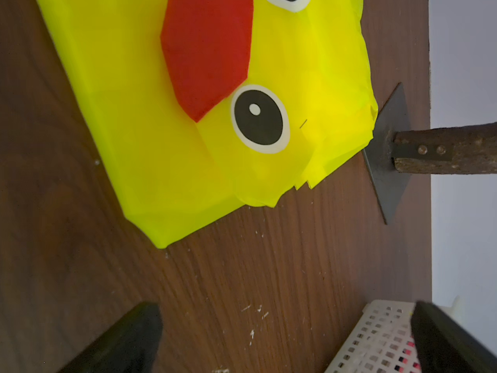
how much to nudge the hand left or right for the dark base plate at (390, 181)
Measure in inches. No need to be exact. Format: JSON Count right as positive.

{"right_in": 6}

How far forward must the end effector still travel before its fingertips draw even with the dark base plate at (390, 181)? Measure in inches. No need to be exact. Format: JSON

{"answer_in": 10}

